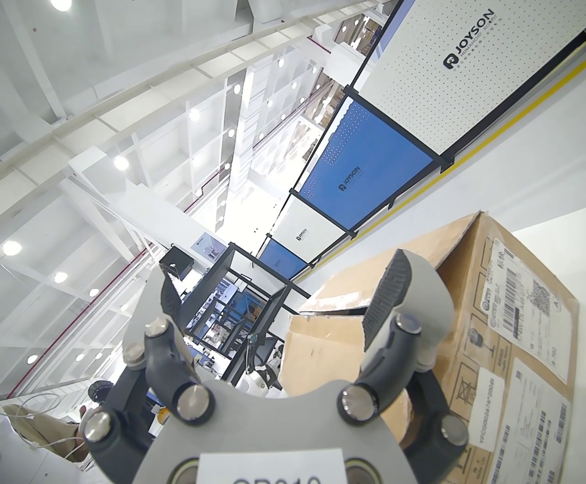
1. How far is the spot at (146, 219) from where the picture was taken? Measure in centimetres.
410.7 cm
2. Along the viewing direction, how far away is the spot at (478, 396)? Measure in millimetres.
140 mm
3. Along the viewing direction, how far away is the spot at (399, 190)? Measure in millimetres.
2491 mm
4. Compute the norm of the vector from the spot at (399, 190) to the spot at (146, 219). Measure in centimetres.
422.7 cm
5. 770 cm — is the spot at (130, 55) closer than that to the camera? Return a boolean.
true
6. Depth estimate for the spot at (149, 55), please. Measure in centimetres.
480.8 cm
